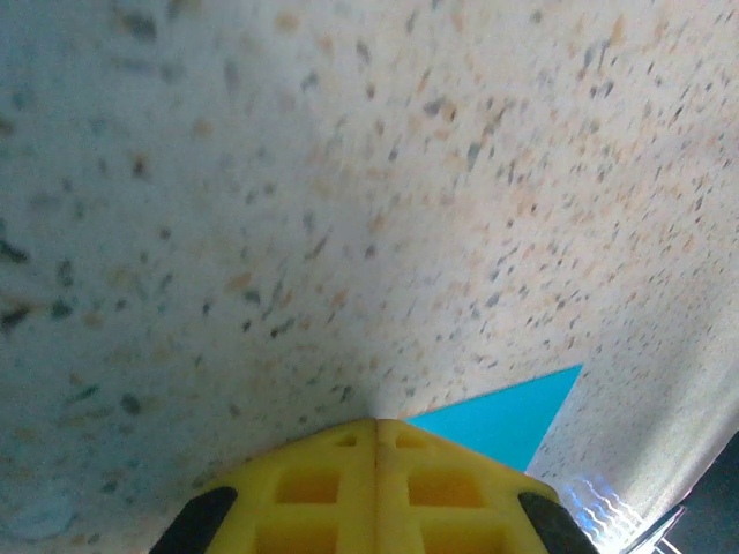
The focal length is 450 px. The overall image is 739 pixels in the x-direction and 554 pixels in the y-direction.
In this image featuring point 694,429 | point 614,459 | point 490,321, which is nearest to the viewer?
point 490,321

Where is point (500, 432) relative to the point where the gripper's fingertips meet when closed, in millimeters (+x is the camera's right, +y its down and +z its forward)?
(37, 11, 38)

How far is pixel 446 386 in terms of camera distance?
0.332 ft

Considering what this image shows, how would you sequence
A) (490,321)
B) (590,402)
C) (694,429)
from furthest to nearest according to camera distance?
1. (694,429)
2. (590,402)
3. (490,321)

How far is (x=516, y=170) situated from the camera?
0.08 meters

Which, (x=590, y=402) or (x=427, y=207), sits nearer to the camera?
(x=427, y=207)

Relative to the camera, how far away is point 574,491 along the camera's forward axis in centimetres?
21.9

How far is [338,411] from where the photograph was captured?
0.08 meters

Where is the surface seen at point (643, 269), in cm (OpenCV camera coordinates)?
(8.1, -0.2, 13.2)

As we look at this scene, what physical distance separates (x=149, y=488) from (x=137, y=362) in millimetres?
24

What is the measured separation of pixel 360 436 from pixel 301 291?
0.103ft

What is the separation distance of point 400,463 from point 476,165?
49mm

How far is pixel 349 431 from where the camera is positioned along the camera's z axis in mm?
82

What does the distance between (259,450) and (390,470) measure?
2.4 cm

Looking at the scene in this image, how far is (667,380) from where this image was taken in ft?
0.70

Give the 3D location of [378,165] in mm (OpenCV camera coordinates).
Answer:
(1, -15, 62)

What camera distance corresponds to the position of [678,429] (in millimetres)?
299

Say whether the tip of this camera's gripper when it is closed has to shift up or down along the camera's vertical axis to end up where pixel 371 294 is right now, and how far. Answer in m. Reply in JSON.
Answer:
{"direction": "up", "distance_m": 0.031}

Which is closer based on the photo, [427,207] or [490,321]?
[427,207]

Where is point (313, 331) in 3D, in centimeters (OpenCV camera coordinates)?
(-0.9, 0.9, 7.1)

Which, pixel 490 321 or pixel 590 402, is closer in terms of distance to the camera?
pixel 490 321

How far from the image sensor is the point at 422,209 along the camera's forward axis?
7.1 cm

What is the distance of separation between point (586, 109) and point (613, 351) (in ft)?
0.33

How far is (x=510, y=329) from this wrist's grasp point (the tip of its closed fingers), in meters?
0.04

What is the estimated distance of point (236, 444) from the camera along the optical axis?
73mm

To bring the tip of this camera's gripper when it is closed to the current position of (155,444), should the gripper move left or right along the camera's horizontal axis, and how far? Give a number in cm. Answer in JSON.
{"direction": "left", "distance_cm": 3.2}

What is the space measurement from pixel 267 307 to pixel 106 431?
0.03 metres
